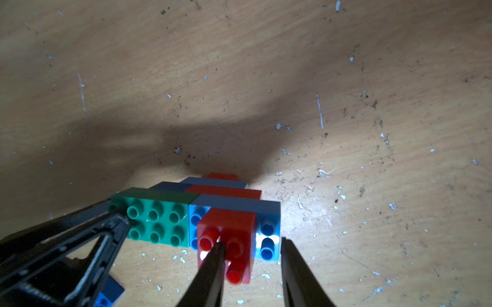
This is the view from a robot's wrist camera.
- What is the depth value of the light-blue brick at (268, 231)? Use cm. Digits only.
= 10.7
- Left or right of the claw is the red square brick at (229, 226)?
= left
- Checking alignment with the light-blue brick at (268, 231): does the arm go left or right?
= right
